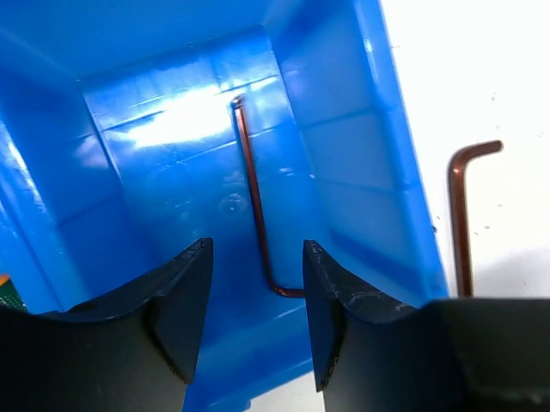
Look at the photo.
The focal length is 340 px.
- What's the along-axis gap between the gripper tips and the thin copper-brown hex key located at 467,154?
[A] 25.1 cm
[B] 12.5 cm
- B
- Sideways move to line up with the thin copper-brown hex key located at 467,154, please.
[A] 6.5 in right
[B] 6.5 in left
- A
